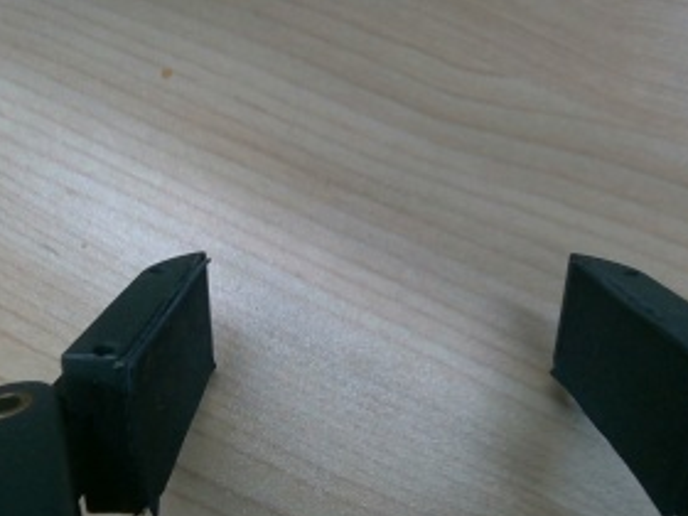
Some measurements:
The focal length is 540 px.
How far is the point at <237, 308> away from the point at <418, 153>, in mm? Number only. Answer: 57
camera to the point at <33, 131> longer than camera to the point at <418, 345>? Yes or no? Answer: Yes
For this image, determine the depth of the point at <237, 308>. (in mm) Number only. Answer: 113
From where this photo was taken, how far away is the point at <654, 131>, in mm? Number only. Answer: 135
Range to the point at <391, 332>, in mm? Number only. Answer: 111
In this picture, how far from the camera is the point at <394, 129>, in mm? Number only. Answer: 133
